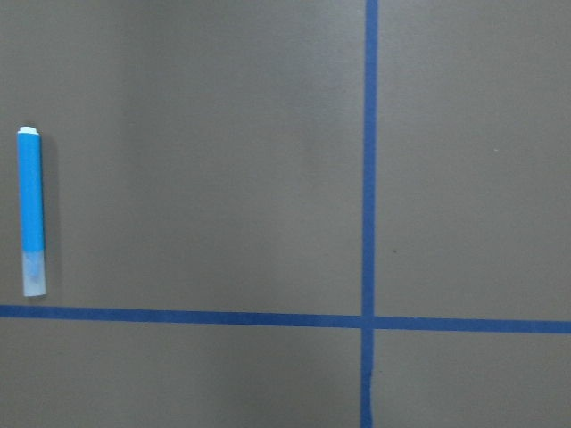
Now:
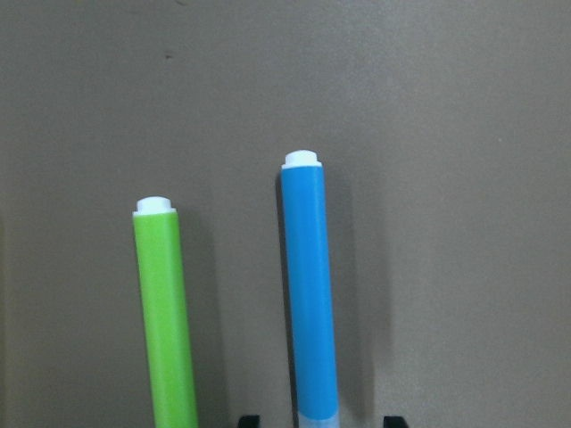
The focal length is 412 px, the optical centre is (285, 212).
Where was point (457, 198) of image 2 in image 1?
[129, 156]
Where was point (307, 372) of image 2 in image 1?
[38, 233]
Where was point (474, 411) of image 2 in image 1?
[134, 264]
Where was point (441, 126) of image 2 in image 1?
[122, 119]
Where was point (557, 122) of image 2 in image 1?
[182, 119]
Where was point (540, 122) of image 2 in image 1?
[173, 118]
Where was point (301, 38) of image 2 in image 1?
[55, 75]
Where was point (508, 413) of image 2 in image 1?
[152, 267]
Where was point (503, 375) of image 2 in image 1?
[150, 247]
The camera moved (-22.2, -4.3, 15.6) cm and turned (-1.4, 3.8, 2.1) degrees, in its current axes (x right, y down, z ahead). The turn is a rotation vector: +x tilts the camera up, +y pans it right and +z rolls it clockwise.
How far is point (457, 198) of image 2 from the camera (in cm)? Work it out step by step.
In image 1: (129, 156)
Lens distortion: small
Without the rotation = (129, 156) rotated by (1.4, -3.8, -2.1) degrees = (94, 150)
Parallax in x = 94 - 457 = -363 px
Pixels from centre = 94 - 285 = -191 px
Depth = (focal length * move right - pixels from centre * move ahead) / parallax = (412 * (-22.2) - (-191) * 15.6) / (-363) = (-9146.4 - (-2979.6)) / (-363) = -6166.8 / (-363) = 17.0 cm
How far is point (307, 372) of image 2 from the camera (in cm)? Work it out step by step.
In image 1: (38, 233)
Lens distortion: small
Without the rotation = (38, 233) rotated by (1.4, -3.8, -2.1) degrees = (0, 234)
Parallax in x = 0 - 307 = -307 px
Pixels from centre = 0 - 285 = -285 px
Depth = (focal length * move right - pixels from centre * move ahead) / parallax = (412 * (-22.2) - (-285) * 15.6) / (-307) = (-9146.4 - (-4446)) / (-307) = -4700.4 / (-307) = 15.3 cm
